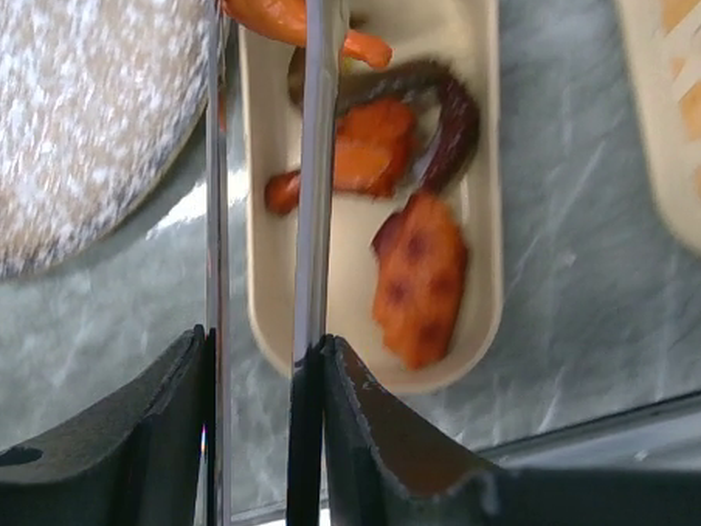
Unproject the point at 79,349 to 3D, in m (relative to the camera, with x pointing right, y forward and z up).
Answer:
(-0.141, 0.303, -0.045)

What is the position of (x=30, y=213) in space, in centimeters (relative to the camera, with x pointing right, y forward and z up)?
(-16.1, 29.2, 2.5)

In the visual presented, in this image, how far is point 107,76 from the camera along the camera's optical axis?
28.8 centimetres

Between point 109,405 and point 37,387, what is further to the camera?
point 37,387

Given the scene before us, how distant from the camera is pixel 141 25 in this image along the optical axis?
286 millimetres

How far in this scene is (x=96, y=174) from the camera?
28.8cm

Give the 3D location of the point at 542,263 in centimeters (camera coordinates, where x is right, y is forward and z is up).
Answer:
(8.7, 28.6, 0.0)

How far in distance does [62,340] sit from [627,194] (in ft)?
0.928

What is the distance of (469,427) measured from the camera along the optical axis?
291 mm

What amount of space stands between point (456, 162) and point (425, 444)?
199 mm

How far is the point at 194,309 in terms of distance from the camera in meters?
0.298

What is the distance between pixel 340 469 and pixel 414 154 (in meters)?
0.184

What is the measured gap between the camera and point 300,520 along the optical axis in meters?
0.123

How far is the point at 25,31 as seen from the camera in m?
0.290

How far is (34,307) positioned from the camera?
0.303 m

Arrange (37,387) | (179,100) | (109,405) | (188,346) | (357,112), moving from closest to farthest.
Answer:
(109,405)
(188,346)
(357,112)
(179,100)
(37,387)

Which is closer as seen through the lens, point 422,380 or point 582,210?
point 422,380

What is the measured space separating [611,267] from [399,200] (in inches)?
3.96

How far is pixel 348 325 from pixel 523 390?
0.284 ft

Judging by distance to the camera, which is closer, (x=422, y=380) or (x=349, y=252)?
(x=422, y=380)

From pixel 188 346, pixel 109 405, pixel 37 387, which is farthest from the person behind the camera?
pixel 37 387

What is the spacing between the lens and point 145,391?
0.100m

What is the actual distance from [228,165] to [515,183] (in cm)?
13.5
